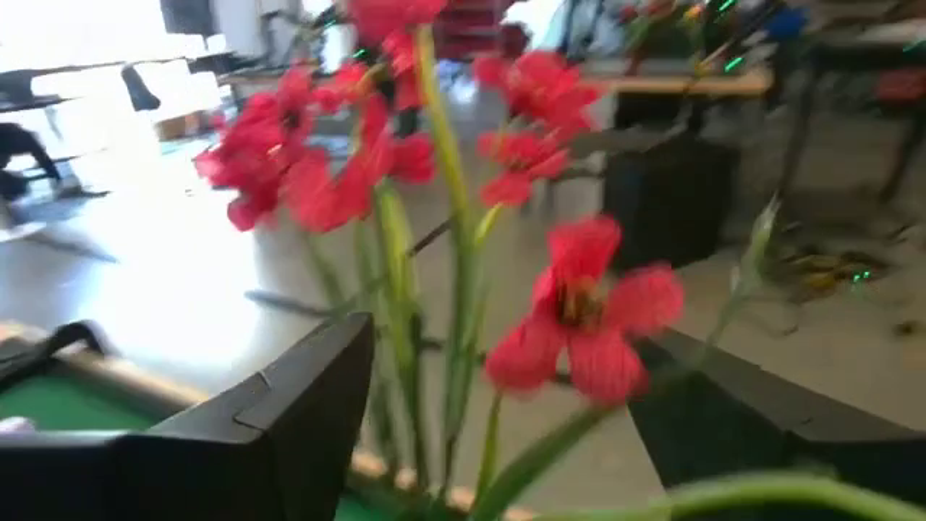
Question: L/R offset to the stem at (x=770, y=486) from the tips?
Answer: 32 mm right

